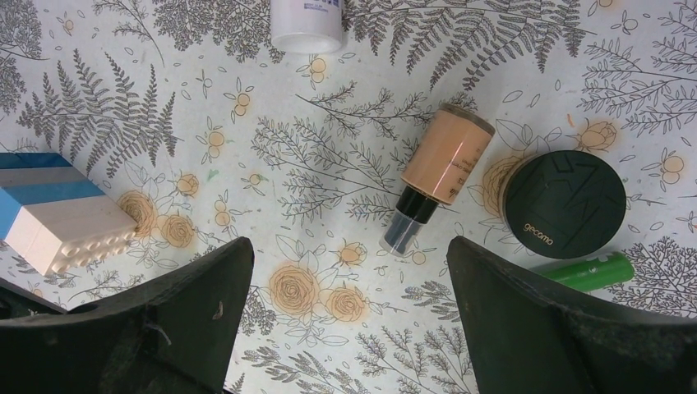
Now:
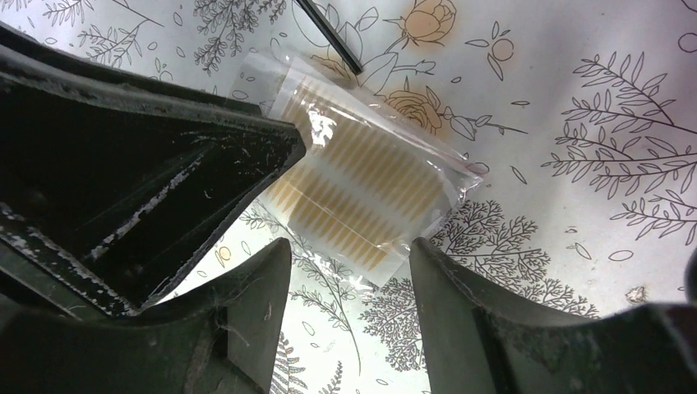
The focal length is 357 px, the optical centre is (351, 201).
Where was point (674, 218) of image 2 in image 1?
out of view
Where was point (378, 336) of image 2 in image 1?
[166, 33]
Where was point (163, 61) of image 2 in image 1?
out of view
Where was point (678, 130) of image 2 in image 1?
out of view
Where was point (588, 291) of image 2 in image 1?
out of view
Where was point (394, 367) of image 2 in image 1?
[180, 49]
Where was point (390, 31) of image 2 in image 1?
out of view
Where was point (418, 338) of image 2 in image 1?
[186, 22]
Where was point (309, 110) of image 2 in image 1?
out of view
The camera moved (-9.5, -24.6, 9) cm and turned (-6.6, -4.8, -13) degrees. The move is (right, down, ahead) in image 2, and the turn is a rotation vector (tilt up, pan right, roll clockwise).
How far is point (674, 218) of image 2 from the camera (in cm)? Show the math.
Same point in image 1: out of view, so can't triangulate
Depth ~ 12.1 cm
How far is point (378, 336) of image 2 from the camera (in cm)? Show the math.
Same point in image 1: (166, 33)
Lens distortion: small
Without the rotation = (166, 33) rotated by (6.6, 4.8, 13) degrees = (239, -49)
Disparity in y = -49 - 336 = -385 px
Pixels from centre = -49 - 201 = -250 px
Depth = (focal length * move down - pixels from centre * move ahead) / disparity = (357 * (-24.6) - (-250) * 9) / (-385) = (-8782.2 - (-2250)) / (-385) = -6532.2 / (-385) = 17.0 cm
